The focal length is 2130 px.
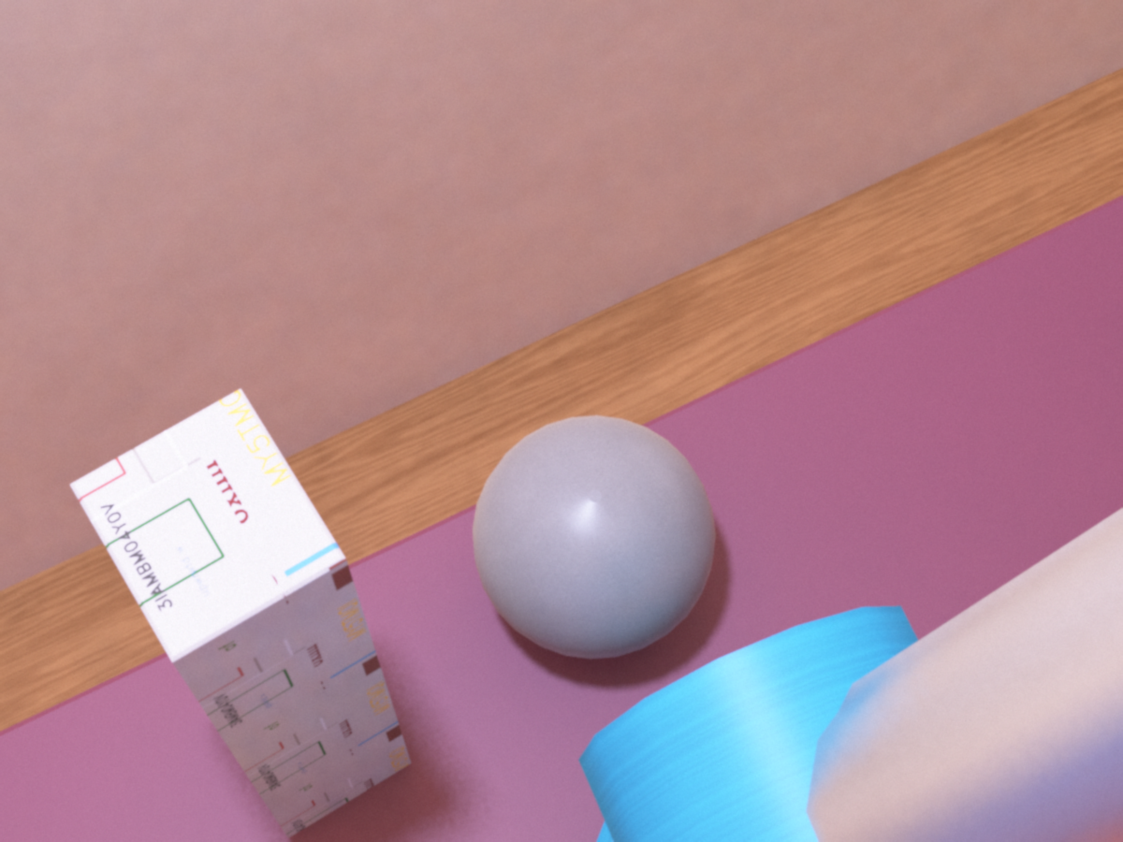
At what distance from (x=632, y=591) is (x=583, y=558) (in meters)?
0.02

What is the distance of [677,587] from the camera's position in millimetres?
564

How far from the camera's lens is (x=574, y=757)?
0.60m

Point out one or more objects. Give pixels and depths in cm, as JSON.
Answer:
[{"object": "box", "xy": [252, 607], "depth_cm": 42.1}]

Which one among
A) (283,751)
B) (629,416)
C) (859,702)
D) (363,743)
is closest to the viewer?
(859,702)

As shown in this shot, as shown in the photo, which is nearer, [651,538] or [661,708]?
[661,708]

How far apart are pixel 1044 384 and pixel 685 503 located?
0.452 feet

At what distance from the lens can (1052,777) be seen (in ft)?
1.34

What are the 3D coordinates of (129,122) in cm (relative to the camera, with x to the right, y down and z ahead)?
(-19.8, -13.7, 97.4)

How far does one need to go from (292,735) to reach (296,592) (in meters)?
0.09

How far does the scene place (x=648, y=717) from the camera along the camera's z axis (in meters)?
0.47

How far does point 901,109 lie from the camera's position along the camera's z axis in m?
1.38

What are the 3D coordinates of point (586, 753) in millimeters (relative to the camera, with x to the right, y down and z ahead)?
(6, 77, 491)

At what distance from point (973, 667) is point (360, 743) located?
18.5cm

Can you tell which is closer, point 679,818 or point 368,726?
point 679,818

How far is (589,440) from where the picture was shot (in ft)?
1.86

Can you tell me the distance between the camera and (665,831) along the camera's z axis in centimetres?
46.7

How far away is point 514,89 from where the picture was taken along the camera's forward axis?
1118 mm
